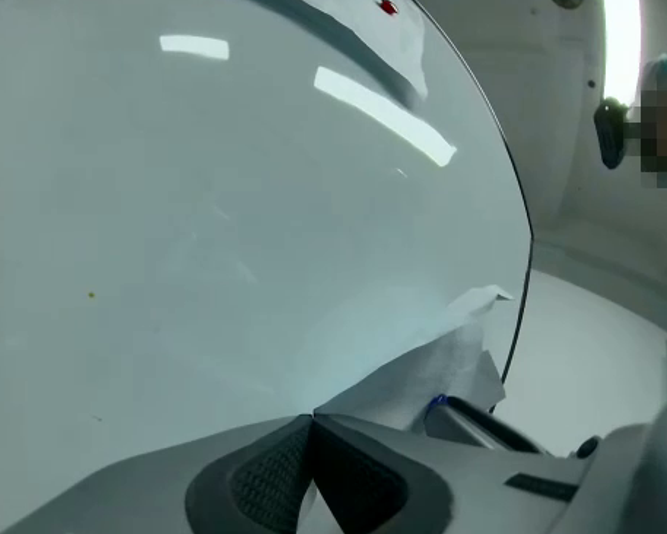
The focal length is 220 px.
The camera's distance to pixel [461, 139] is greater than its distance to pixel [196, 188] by 17 centimeters.
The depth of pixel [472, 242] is 23 centimeters.
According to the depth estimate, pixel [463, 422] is 12 centimeters from the camera.
